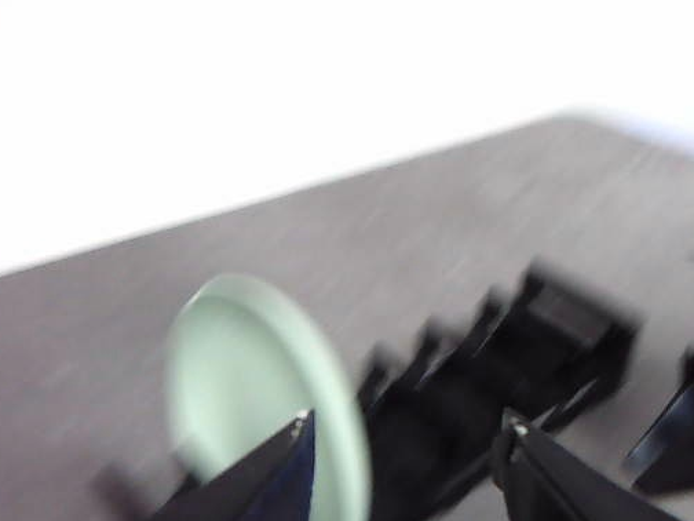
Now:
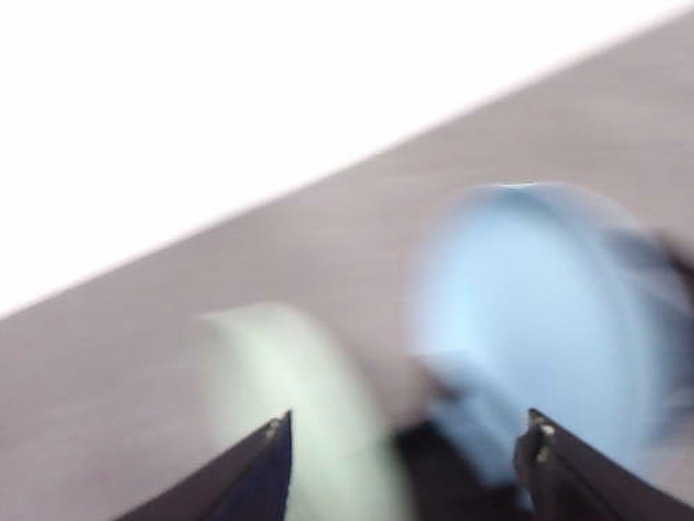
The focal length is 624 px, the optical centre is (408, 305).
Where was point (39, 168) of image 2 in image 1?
out of view
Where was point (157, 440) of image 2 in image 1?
[87, 443]
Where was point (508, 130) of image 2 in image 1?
[421, 193]
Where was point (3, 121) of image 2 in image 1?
out of view
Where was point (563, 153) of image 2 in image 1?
[469, 217]
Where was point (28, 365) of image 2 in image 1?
out of view
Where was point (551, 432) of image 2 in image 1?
on the gripper
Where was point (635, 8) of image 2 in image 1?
[520, 111]
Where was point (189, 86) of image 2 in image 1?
[133, 114]
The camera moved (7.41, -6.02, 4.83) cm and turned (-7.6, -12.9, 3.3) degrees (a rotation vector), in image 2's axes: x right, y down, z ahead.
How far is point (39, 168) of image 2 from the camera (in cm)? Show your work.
Same point in image 1: out of view, so can't triangulate
Estimated depth ≈ 64.4 cm
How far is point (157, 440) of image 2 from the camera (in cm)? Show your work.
Same point in image 1: (87, 443)
Lens distortion: small
Corrected for the turn = (87, 443) rotated by (7.6, 12.9, -3.3) degrees = (258, 363)
Shift in x = 258 - 157 = 101 px
Pixels from centre = 258 - 408 = -150 px
Depth = (focal length × move right - pixels from centre × move ahead) / shift = (624 × 7.41 - (-150) × 4.83) / 101 = (4623.84 - (-724.5)) / 101 = 5348.34 / 101 = 53.0 cm
